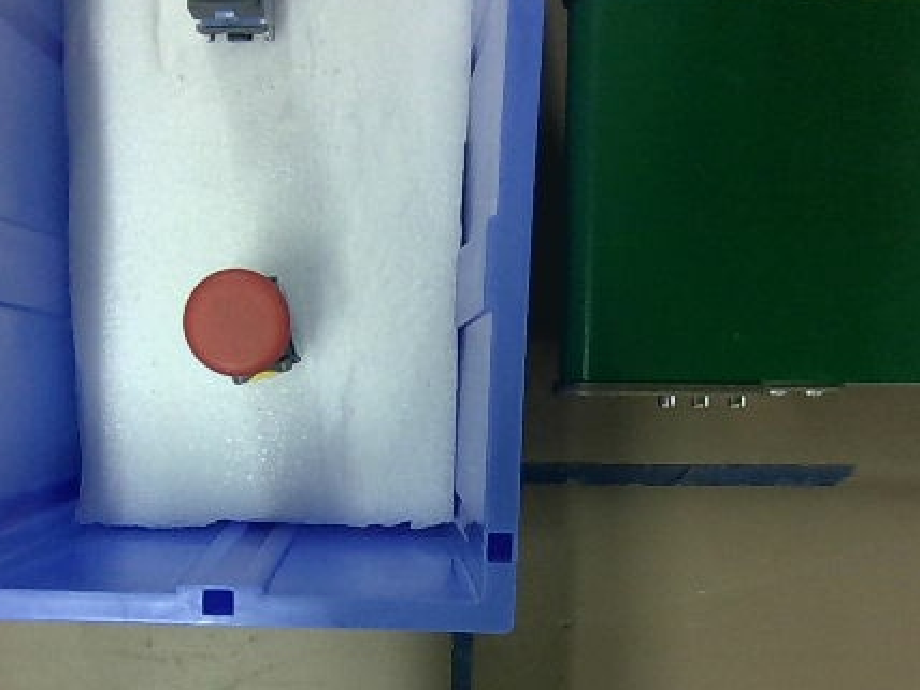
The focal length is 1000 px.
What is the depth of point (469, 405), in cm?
38.7
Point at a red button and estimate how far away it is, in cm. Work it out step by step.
Position in the image: (237, 323)
Edges: (237, 269), (237, 377)
Apparent span = 377 - 269 = 108 px
True span ≈ 3.8 cm
Depth = focal length × true span / apparent span = 1000 × 3.8 / 108 = 35.2 cm
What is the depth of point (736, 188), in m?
0.384
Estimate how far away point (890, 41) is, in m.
0.378
